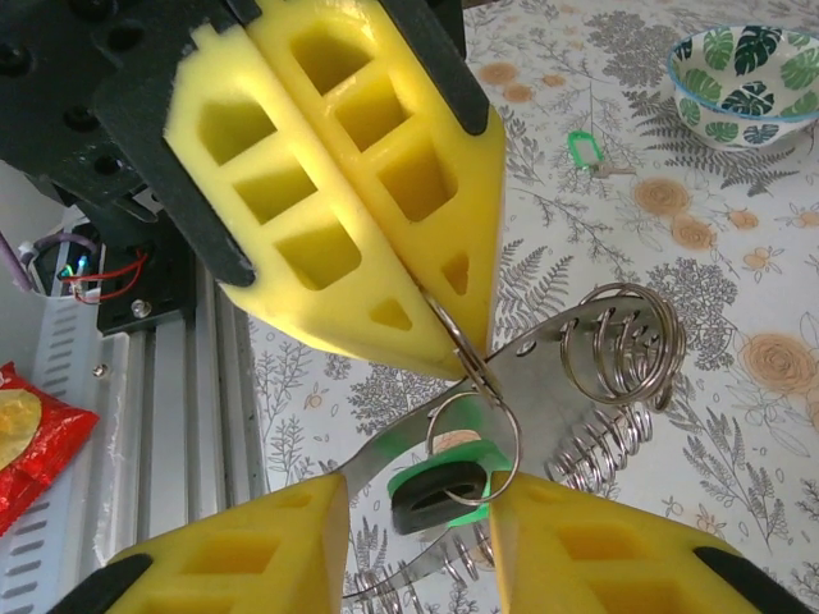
Prompt: quick check: the red snack packet at (64,429) left or right of the tool tip
Response: left

Prompt: By how much should the gripper move forward to bring its tips level with the red snack packet at (64,429) in inches?
Response: about 6.9 inches

